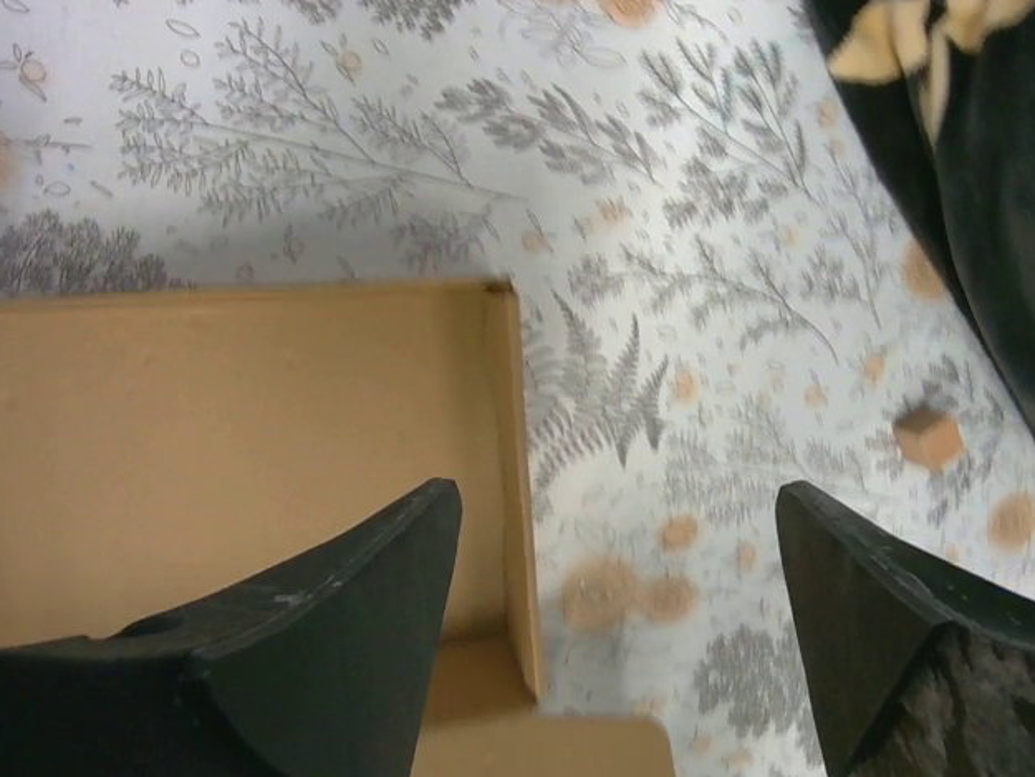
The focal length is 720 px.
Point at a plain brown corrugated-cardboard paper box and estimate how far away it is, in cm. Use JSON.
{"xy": [163, 434], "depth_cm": 31.1}
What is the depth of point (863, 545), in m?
0.10
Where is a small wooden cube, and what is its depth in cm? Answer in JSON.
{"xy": [928, 431], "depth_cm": 40.0}
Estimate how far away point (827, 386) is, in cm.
40.5
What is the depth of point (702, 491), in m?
0.39
